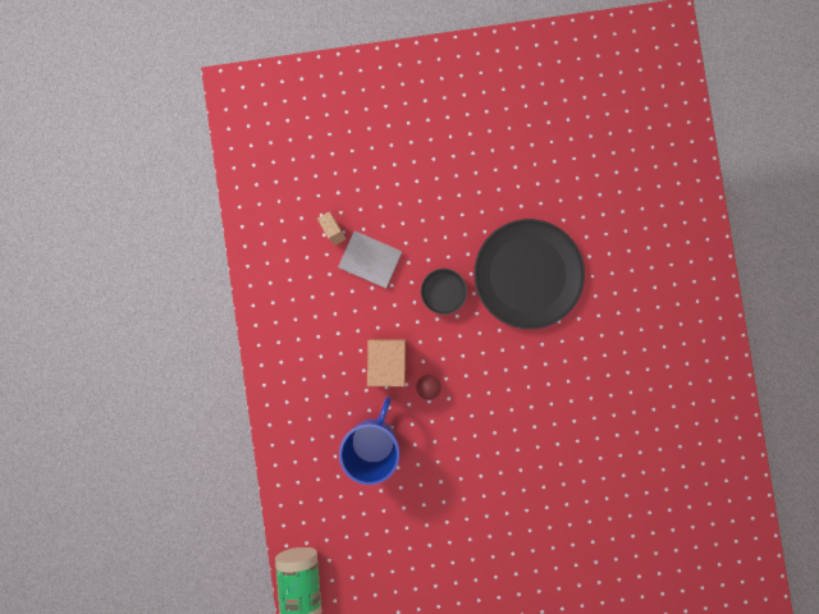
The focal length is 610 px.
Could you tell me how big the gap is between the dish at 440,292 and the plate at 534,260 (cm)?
1.7
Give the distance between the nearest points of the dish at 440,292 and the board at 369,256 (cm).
5.4
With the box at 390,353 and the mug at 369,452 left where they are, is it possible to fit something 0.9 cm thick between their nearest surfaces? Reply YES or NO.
YES
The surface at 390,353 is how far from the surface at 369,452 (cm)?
19.2
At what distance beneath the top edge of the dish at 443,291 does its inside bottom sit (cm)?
2.1
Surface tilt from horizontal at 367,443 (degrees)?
0
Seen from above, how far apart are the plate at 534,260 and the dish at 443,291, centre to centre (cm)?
15.2
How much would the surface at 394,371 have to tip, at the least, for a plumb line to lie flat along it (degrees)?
90
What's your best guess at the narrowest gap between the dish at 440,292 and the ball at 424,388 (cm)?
10.5
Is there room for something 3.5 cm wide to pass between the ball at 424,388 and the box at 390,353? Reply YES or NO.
NO
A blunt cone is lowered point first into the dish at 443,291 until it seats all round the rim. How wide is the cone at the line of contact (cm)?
7.6
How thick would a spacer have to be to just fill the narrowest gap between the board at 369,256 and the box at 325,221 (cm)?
0.9
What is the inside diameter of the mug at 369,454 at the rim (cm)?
8.6
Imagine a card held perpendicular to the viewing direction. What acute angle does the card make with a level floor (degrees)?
2
